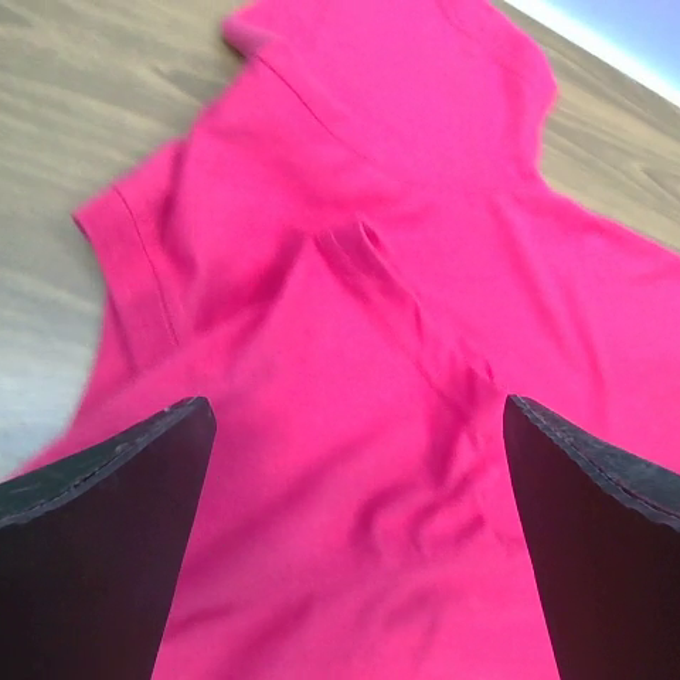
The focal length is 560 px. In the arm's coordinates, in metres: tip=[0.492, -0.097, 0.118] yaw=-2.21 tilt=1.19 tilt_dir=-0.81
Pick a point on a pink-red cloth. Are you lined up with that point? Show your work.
Pink-red cloth: at (352, 262)
Going straight down, the gripper lands at: (280, 441)
Error right in the image ≈ 0.029 m
Error up in the image ≈ 0.084 m
Image right, in the arm's axes = (cos(yaw), sin(yaw)) = (cos(-2.21), sin(-2.21)) = (-0.597, -0.803)
Image up, in the arm's axes = (-sin(yaw), cos(yaw)) = (0.803, -0.597)
Move = error right × image right + error up × image up = 0.029 × (-0.597, -0.803) + 0.084 × (0.803, -0.597) = (0.050, -0.073) m
Goal = tip + move = (0.492, -0.097) + (0.050, -0.073) = (0.542, -0.170) m
Length of the move = √(0.050² + (-0.073)²) = 0.088 m
Lined up (within 0.02 m)? 0.088 ≥ 0.02, so no
